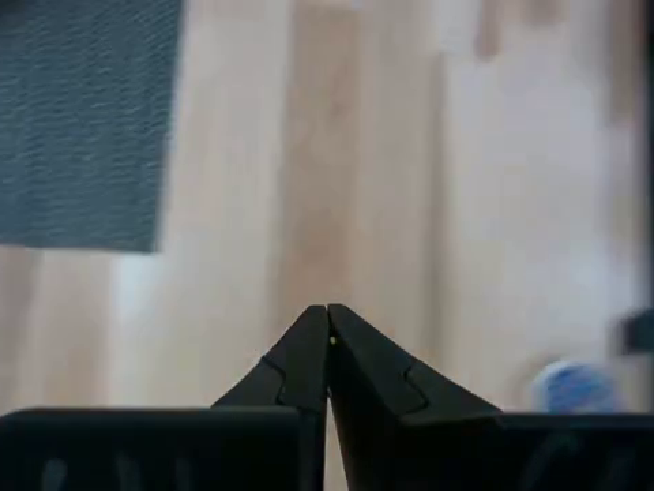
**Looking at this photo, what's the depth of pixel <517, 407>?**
Around 26.8 cm.

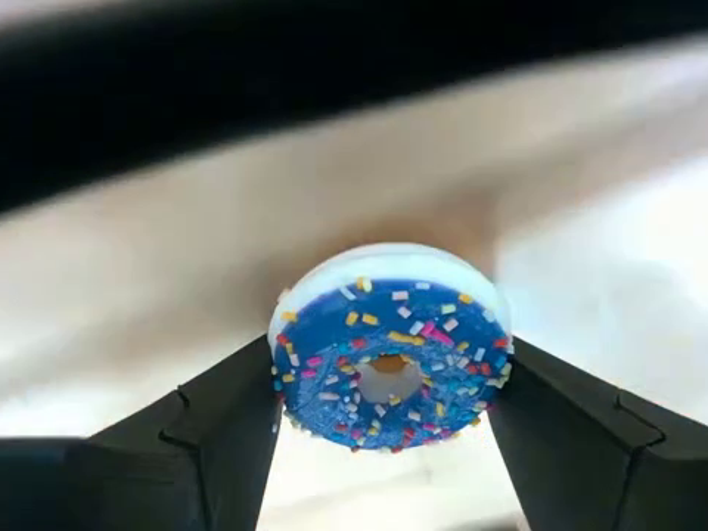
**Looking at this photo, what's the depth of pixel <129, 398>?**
Around 12.2 cm.

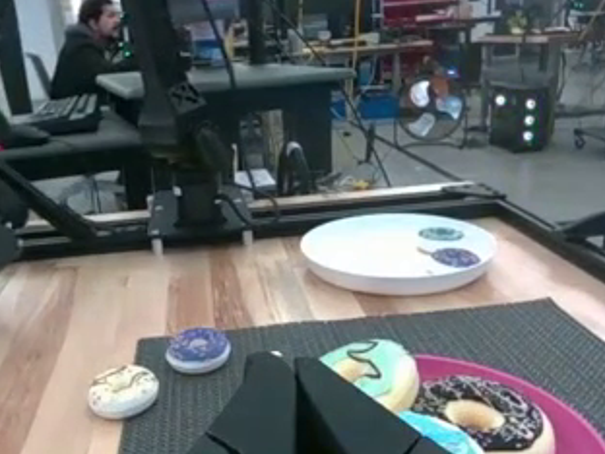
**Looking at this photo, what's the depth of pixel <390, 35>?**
Around 376.1 cm.

